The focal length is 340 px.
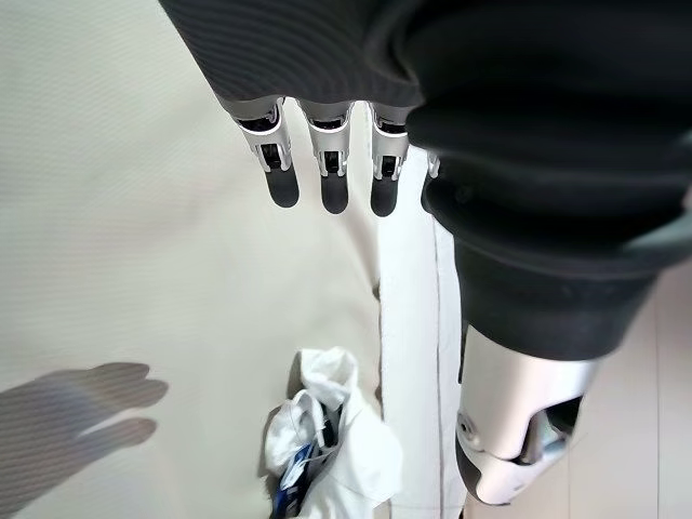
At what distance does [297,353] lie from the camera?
352 millimetres

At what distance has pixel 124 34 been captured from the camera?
0.754 feet

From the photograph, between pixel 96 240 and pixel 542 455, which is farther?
pixel 96 240

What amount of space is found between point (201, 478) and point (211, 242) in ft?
0.601

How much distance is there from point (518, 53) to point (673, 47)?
0.016 meters

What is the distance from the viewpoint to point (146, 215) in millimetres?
238

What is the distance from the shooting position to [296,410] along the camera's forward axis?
0.326 meters

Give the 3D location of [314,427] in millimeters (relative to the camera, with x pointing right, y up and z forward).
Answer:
(-41, -146, 334)

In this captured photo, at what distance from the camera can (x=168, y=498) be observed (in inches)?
9.59

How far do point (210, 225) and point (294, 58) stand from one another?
0.736 ft

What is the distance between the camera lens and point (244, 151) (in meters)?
0.295

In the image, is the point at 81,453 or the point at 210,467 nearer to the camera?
the point at 81,453

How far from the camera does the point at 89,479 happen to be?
212 millimetres

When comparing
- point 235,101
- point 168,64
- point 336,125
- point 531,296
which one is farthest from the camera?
point 168,64

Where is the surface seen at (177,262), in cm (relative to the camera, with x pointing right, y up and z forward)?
(-13.1, 1.3, 25.0)

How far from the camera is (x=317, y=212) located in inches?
15.11

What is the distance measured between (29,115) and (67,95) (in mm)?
25

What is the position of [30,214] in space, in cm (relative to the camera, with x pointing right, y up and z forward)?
(-19.6, 4.0, 20.2)

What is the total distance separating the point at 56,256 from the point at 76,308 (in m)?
0.034

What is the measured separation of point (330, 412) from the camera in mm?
348

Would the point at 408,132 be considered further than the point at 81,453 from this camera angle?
No

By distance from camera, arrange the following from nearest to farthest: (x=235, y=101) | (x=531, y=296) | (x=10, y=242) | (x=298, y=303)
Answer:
(x=531, y=296)
(x=235, y=101)
(x=10, y=242)
(x=298, y=303)

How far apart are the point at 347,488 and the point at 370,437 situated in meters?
0.071
